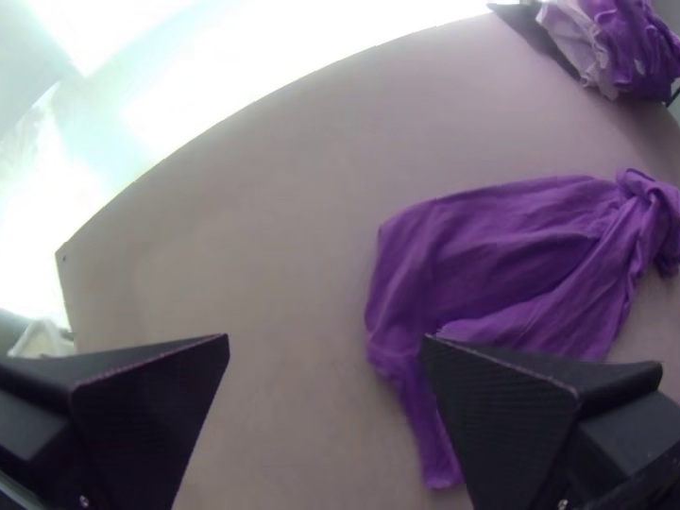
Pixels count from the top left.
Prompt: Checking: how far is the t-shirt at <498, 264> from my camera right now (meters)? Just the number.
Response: 0.292

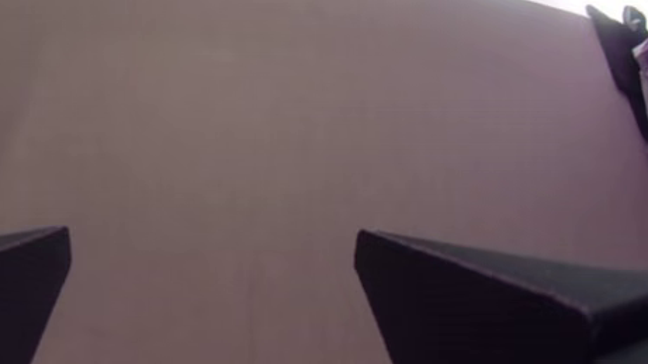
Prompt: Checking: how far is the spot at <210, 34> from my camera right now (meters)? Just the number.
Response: 0.405

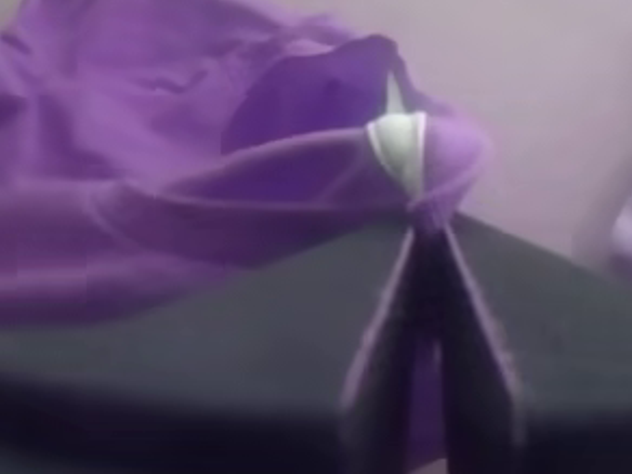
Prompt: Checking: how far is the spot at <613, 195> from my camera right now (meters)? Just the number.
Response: 0.361

